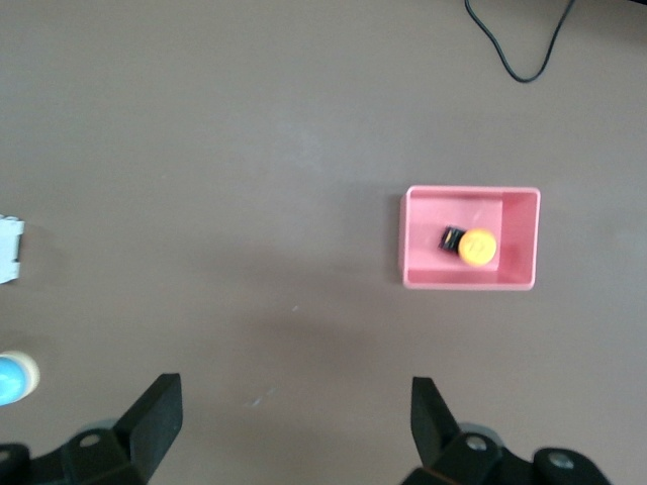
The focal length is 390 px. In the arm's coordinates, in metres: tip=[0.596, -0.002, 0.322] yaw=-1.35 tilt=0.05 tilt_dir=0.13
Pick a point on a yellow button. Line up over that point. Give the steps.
Yellow button: at (477, 245)
Where the gripper would land: (313, 274)
Gap right in the image ≈ 0.171 m
Gap up in the image ≈ 0.042 m
Image right, in the arm's axes = (cos(yaw), sin(yaw)) = (cos(-1.35), sin(-1.35)) = (0.219, -0.976)
Image up, in the arm's axes = (-sin(yaw), cos(yaw)) = (0.976, 0.219)
Move = gap right · image right + gap up · image up = 0.171 · (0.219, -0.976) + 0.042 · (0.976, 0.219) = (0.078, -0.158) m
Target = tip + move = (0.596, -0.002) + (0.078, -0.158) = (0.674, -0.160) m
Distance to move = √(0.078² + (-0.158)²) = 0.176 m
Lined up already (within 0.02 m)? 0.176 ≥ 0.02, so no
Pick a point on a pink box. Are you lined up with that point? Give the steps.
Pink box: at (506, 211)
Where the gripper would land: (313, 274)
Gap right in the image ≈ 0.236 m
Gap up in the image ≈ 0.076 m
Image right, in the arm's axes = (cos(yaw), sin(yaw)) = (cos(-1.35), sin(-1.35)) = (0.219, -0.976)
Image up, in the arm's axes = (-sin(yaw), cos(yaw)) = (0.976, 0.219)
Move = gap right · image right + gap up · image up = 0.236 · (0.219, -0.976) + 0.076 · (0.976, 0.219) = (0.126, -0.214) m
Target = tip + move = (0.596, -0.002) + (0.126, -0.214) = (0.722, -0.216) m
Distance to move = √(0.126² + (-0.214)²) = 0.248 m
Lined up (within 0.02 m)? 0.248 ≥ 0.02, so no
